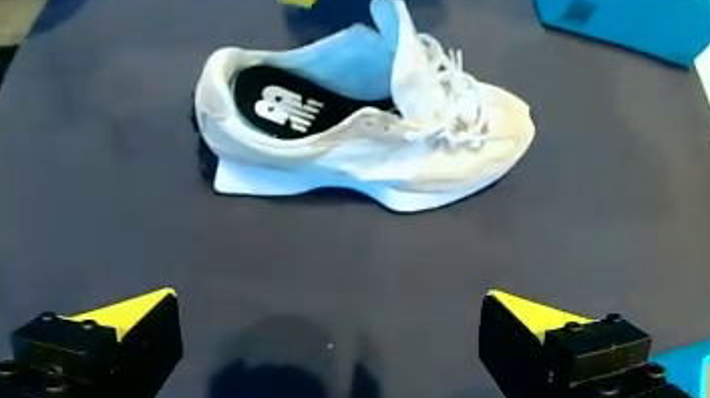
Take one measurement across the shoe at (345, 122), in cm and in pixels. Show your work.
Real size ~ 22.0 cm
Edges: (217, 164), (476, 80)
Size in the image = sqrt((476 - 217)**2 + (164 - 80)**2) = 272 px
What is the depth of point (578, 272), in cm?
34.3
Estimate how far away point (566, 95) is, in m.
0.436
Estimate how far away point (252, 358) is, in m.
0.294
